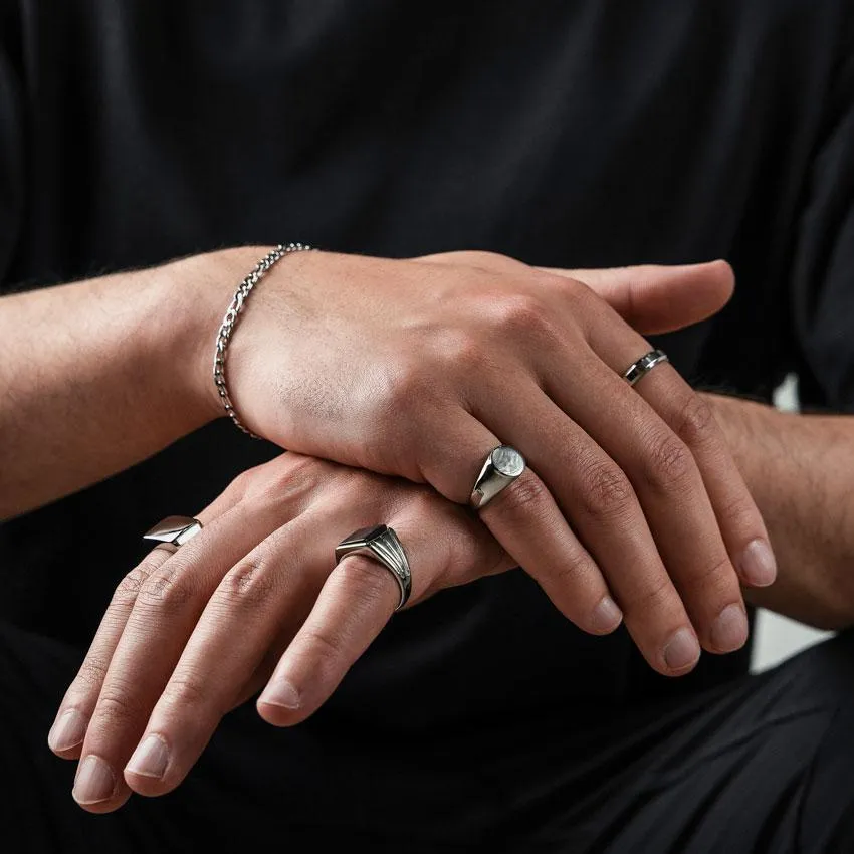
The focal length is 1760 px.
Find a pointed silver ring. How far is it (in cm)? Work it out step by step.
Pixel: (173, 531)
Opposite edges: (143, 539), (201, 523)
Apparent span = √((201 − 143)² + (539 − 523)²) = 60 px
Actual span ≈ 1.8 cm
Distance = focal length × actual span / apparent span = 1760 × 1.8 / 60 = 52.8 cm
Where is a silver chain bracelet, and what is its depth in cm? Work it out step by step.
Pixel: (232, 322)
Opposite edges: (226, 412), (280, 243)
Apparent span = √((280 − 226)² + (412 − 243)²) = 177 px
Actual span ≈ 5.7 cm
Distance = focal length × actual span / apparent span = 1760 × 5.7 / 177 = 56.7 cm
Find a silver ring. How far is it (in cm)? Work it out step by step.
Pixel: (381, 553)
Opposite edges: (354, 530), (411, 582)
Apparent span = √((411 − 354)² + (582 − 530)²) = 77 px
Actual span ≈ 2.2 cm
Distance = focal length × actual span / apparent span = 1760 × 2.2 / 77 = 50.3 cm
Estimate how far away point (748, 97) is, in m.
0.723
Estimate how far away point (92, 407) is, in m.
0.597
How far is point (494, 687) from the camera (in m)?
0.717
